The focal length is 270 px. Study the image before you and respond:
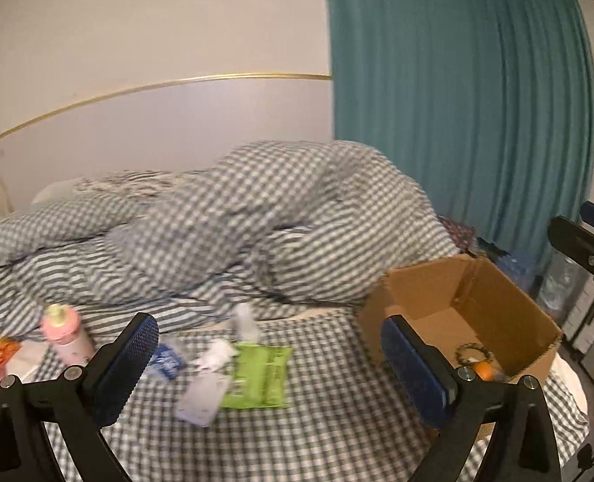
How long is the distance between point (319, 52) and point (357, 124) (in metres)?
0.459

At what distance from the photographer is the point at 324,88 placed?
1214 mm

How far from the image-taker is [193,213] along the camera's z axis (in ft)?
1.442

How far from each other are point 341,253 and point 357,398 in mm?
273

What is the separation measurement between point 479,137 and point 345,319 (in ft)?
6.550

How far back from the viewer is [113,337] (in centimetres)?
45.7

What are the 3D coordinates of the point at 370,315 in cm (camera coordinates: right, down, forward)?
(13.2, 13.0, 45.5)

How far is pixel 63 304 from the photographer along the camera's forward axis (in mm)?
422

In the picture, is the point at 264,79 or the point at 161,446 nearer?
the point at 161,446

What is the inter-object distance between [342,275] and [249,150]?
0.310 meters

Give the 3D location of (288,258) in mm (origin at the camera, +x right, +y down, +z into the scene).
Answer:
(-17, 33, 518)

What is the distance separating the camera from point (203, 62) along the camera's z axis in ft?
3.300

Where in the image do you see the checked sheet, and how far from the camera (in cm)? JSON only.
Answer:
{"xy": [323, 443], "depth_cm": 31.9}

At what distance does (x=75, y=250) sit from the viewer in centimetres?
45.2

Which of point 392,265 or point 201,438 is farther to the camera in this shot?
point 392,265

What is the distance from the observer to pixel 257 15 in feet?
3.135

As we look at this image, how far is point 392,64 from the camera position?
127.9cm

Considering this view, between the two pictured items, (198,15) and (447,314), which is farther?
(198,15)
